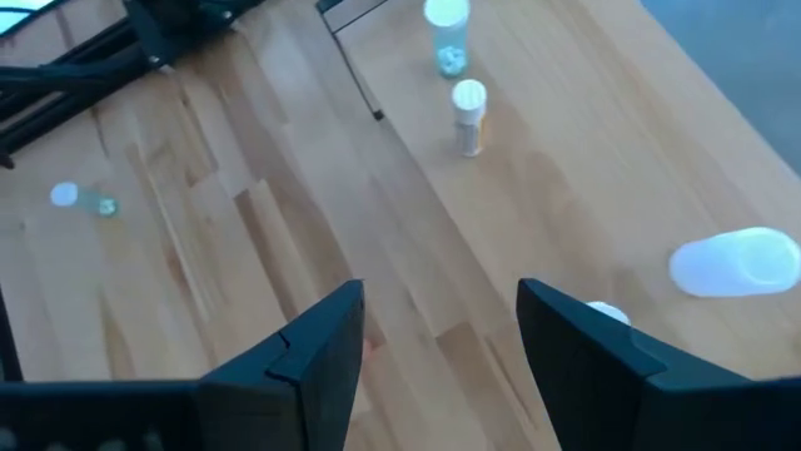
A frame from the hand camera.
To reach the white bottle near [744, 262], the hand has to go right.
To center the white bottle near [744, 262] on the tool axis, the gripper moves 15 centimeters right and 3 centimeters down.
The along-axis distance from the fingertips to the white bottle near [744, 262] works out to 8 centimeters.
